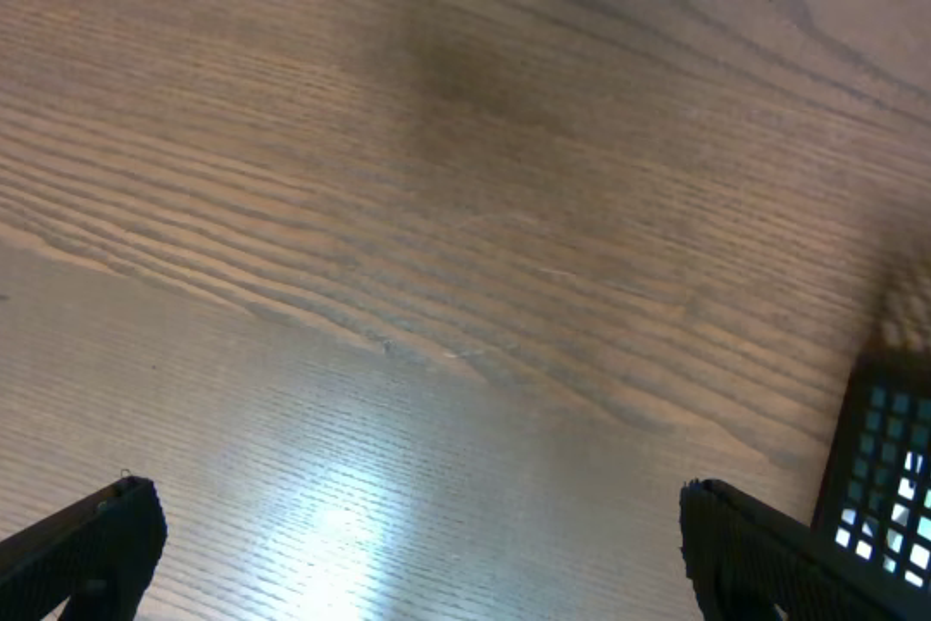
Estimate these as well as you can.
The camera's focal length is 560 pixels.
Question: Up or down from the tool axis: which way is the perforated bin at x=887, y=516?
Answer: down

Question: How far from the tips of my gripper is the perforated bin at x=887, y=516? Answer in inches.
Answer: 11.9 inches

